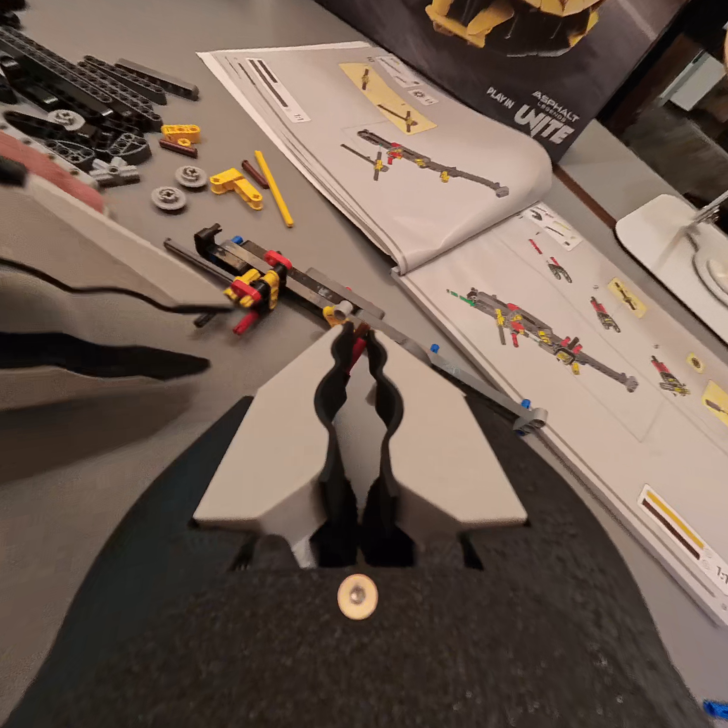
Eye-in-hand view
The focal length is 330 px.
Roughly how far is point (702, 174) from point (386, 374) in the actual scene? Answer: Estimated: 3296 mm.
Please tell me the depth of point (291, 274) as seen from the camera. Answer: About 197 mm.
Point (291, 274) and point (73, 37): distance? Answer: Roughly 260 mm in a straight line.
